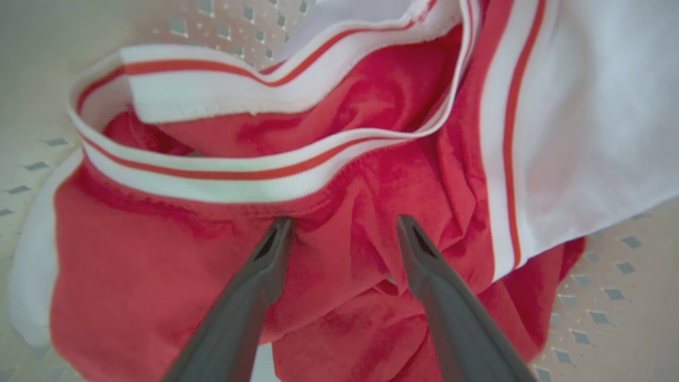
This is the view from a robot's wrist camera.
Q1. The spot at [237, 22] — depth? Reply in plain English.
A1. Looking through the camera, the spot at [237, 22] is about 4.5 inches away.

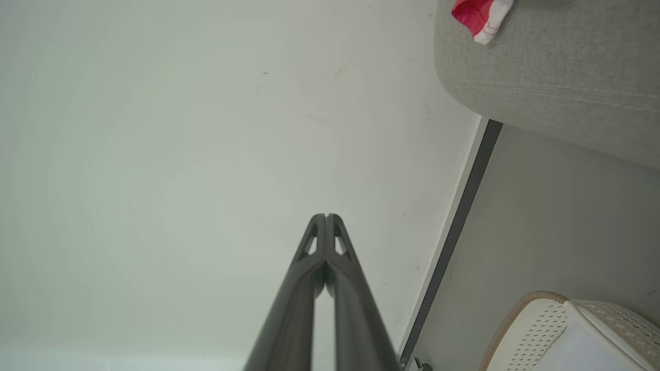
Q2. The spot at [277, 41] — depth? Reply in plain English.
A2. Looking through the camera, the spot at [277, 41] is about 20.5 inches away.

